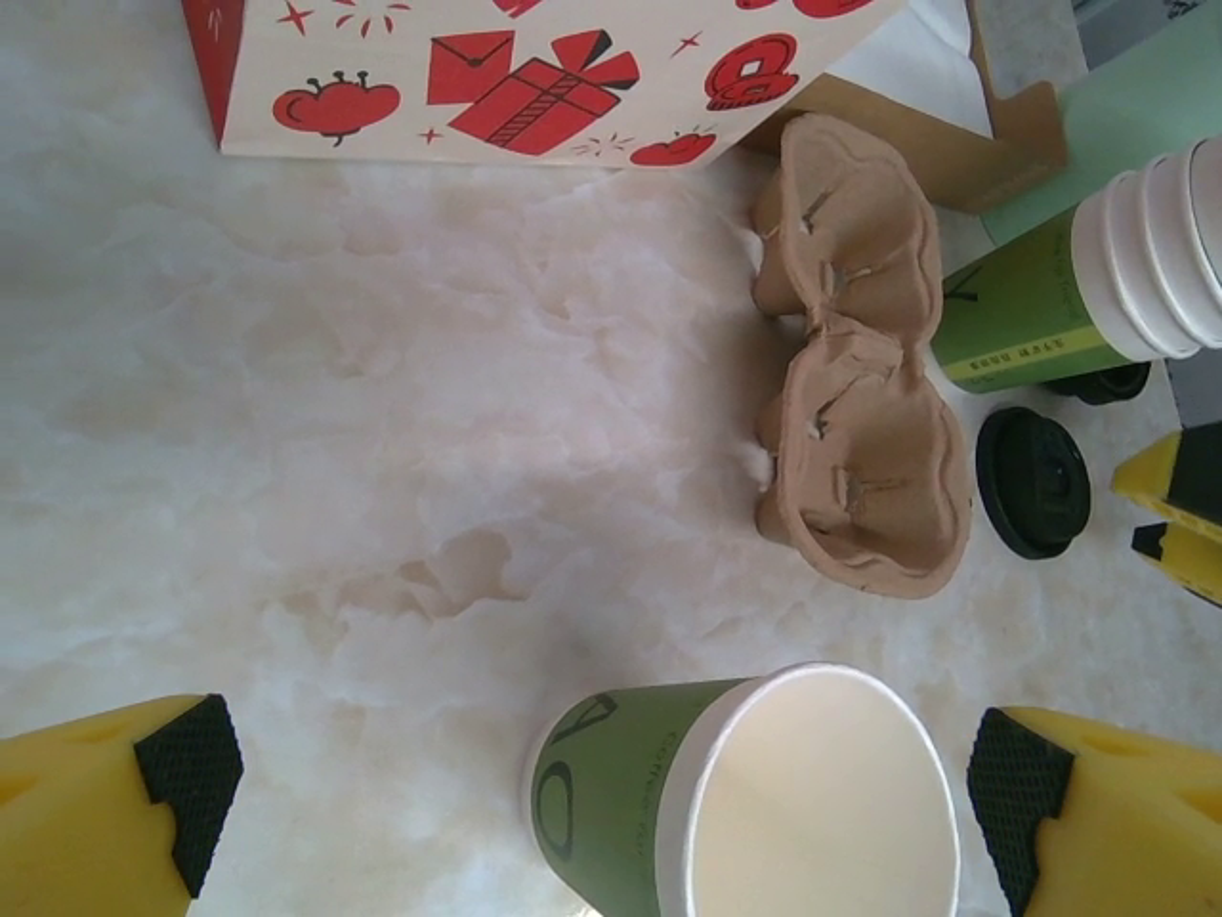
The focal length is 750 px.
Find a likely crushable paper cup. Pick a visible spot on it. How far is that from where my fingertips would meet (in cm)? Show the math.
Where the fingertips would meet: at (604, 739), depth ≈ 9.4 cm
Likely crushable paper cup: at (787, 791), depth ≈ 22.0 cm
Forward = object depth − fingertip depth = 22.0 − 9.4 = 12.6 cm
Right of the fingertips ≈ 5.5 cm
Down from the fingertips ≈ 6.2 cm
Distance = √(forward² + right² + down²) = √(12.6² + 5.5² + 6.2²) = 15.1 cm
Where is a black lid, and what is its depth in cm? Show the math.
Pixel: (1033, 478)
Edges: (1009, 409), (1057, 554)
Size in pixels = √((1057 − 1009)² + (554 − 409)²) = 153 px
True size ≈ 8.8 cm
Distance from the camera = focal length × true size / size in pixels = 750 × 8.8 / 153 = 43.1 cm
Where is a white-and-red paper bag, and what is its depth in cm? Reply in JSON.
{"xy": [451, 81], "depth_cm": 23.4}
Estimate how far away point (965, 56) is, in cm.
46.4
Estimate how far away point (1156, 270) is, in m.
0.299
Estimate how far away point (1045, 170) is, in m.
0.425
